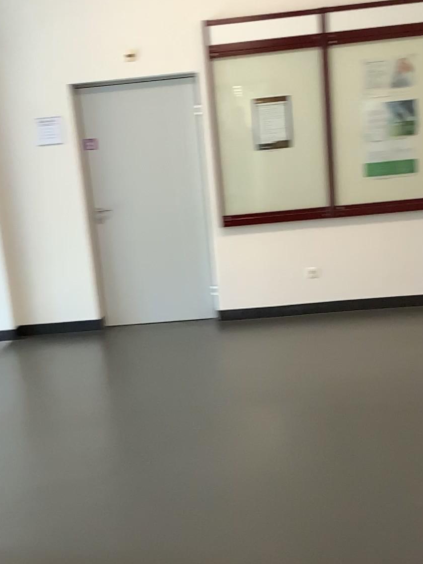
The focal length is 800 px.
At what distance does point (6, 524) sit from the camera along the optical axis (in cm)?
339

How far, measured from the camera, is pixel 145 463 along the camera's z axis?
392 cm

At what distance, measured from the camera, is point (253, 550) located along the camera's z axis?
119 inches

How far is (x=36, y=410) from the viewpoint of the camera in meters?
4.76

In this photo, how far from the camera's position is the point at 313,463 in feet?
12.3

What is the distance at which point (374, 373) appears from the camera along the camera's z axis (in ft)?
16.3

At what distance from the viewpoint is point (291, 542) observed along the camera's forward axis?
121 inches
